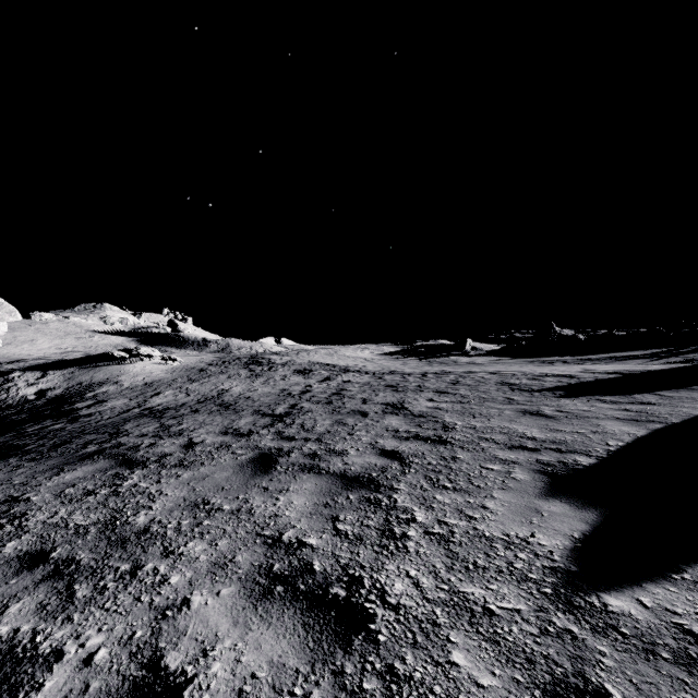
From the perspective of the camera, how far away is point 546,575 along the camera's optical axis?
7.85 feet

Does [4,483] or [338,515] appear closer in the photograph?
[338,515]

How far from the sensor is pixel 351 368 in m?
28.8

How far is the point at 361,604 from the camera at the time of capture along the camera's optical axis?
2197 mm

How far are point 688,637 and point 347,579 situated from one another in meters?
1.90

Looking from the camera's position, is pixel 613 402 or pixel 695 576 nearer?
pixel 695 576

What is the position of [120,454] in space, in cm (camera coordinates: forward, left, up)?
(665, 435, -200)

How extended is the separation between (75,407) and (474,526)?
20.9 m

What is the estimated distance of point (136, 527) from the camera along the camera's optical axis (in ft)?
11.5

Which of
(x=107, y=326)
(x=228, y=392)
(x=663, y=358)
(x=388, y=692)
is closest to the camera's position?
(x=388, y=692)

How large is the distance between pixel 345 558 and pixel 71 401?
23.9 metres

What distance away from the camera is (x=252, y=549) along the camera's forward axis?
2941 millimetres

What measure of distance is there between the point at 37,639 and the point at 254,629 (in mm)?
1322

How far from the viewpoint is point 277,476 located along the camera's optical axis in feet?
15.5

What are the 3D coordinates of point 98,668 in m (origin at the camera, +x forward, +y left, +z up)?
(1.87, 1.34, -1.71)

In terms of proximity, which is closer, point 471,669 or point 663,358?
point 471,669

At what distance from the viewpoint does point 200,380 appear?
2422cm

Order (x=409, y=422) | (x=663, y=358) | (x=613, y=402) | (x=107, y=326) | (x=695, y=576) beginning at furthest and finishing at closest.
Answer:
(x=107, y=326) → (x=663, y=358) → (x=613, y=402) → (x=409, y=422) → (x=695, y=576)

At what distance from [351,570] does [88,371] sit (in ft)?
107

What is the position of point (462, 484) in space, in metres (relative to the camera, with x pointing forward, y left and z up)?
(4.05, -1.32, -1.58)

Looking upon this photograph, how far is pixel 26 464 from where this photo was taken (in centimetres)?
670

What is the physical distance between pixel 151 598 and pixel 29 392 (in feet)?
92.5

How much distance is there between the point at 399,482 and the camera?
4.24 metres
